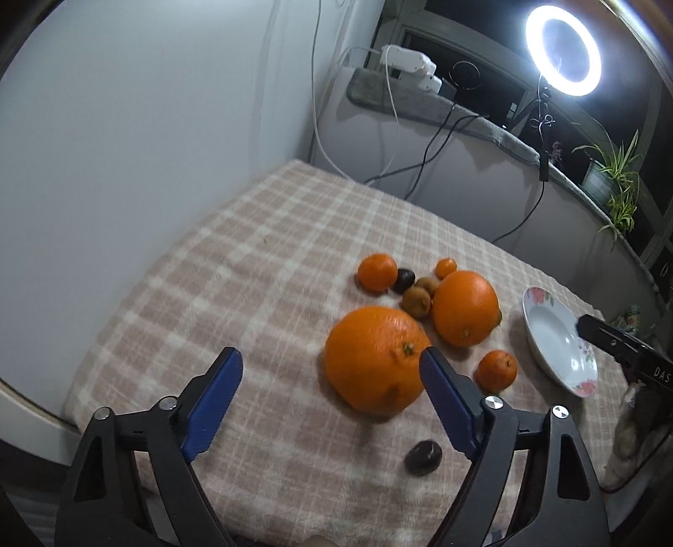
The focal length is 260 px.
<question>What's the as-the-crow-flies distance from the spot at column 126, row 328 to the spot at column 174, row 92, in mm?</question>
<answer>189 mm</answer>
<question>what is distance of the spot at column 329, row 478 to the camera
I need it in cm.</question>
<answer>12.4 cm</answer>
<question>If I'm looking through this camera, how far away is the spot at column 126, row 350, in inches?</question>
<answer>5.6 in</answer>
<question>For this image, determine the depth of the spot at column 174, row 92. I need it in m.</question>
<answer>0.134 m</answer>
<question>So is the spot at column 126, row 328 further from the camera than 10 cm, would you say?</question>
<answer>yep</answer>
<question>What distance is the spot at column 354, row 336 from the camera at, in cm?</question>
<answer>14.7 cm</answer>
